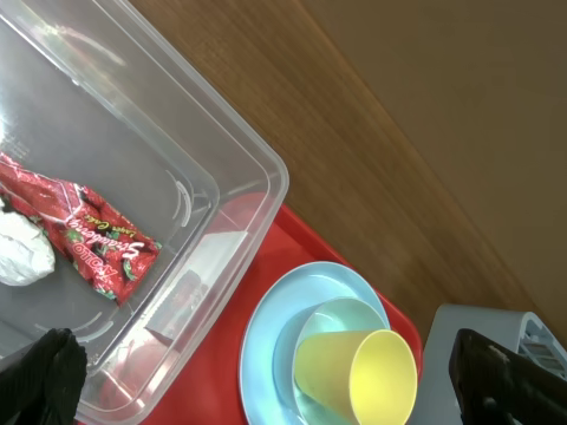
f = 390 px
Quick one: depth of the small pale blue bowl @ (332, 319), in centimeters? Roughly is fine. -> 37 centimeters.
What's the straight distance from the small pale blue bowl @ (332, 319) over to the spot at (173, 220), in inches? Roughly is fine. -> 7 inches.
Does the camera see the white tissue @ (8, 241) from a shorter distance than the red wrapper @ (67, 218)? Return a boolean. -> True
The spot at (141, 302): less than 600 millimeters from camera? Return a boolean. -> True
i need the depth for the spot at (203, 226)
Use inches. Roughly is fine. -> 13 inches.
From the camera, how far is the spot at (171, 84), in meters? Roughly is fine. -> 0.25 meters.
